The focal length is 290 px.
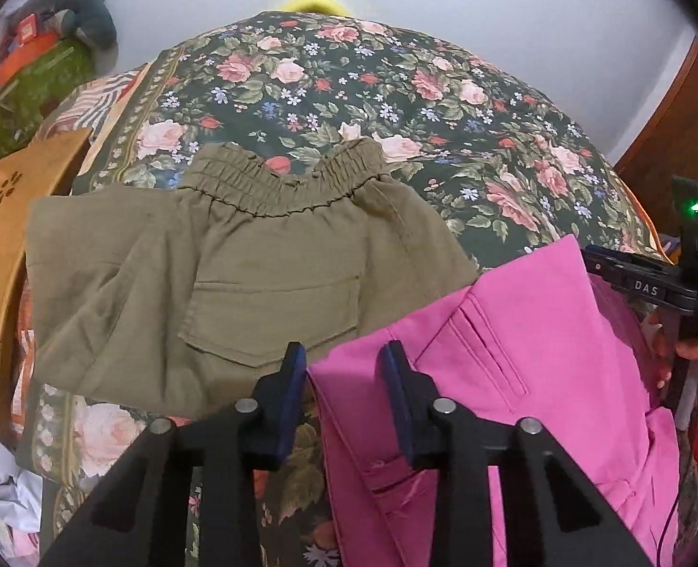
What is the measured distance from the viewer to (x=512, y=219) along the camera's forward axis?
0.581 feet

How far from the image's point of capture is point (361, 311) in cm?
14.2

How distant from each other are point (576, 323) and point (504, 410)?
6.9 cm

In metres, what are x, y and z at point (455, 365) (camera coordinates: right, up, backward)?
(0.043, -0.033, -0.109)

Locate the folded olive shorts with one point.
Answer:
[229, 275]

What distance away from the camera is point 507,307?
117 mm

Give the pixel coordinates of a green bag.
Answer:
(35, 90)

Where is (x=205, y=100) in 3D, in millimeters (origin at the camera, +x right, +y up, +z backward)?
(-159, 202, -248)

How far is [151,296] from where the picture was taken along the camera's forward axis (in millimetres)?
159

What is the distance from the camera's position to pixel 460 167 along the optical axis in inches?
8.94

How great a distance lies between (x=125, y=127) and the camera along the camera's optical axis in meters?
0.22

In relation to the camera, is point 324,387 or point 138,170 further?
point 138,170

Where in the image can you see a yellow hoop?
[309, 4]

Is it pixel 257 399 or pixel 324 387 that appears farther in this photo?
pixel 324 387

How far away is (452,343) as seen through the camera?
0.11 metres

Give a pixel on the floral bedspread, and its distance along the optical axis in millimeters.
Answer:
(344, 90), 304 millimeters

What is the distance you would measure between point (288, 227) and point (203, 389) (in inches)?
4.92

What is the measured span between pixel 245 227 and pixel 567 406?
0.777 feet

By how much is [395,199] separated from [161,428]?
161 mm

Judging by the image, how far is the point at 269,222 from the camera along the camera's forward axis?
0.678 feet
